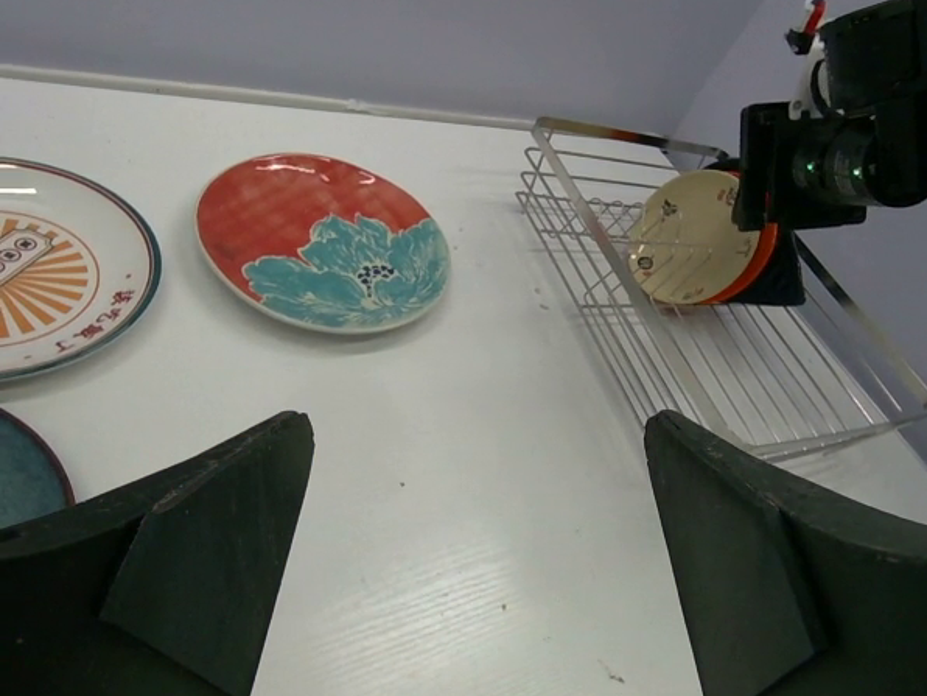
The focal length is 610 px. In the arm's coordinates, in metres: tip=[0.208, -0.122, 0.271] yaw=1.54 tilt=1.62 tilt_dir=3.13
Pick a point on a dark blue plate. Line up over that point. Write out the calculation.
Dark blue plate: pixel (36, 488)
Where the gripper would land: (309, 683)
Error right in the image: about -0.163 m
Error up in the image: about 0.076 m
Image right, in the arm's axes = (cos(yaw), sin(yaw)) = (cos(1.54), sin(1.54)) = (0.031, 1.000)
Image up, in the arm's axes = (-sin(yaw), cos(yaw)) = (-1.000, 0.031)
Move = error right * image right + error up * image up = -0.163 * (0.031, 1.000) + 0.076 * (-1.000, 0.031) = (-0.081, -0.161) m
Goal = tip + move = (0.208, -0.122) + (-0.081, -0.161) = (0.127, -0.283) m
Distance to move = sqrt((-0.081)^2 + (-0.161)^2) = 0.180 m
Lined up to begin with (within 0.02 m)? 0.180 >= 0.02, so no
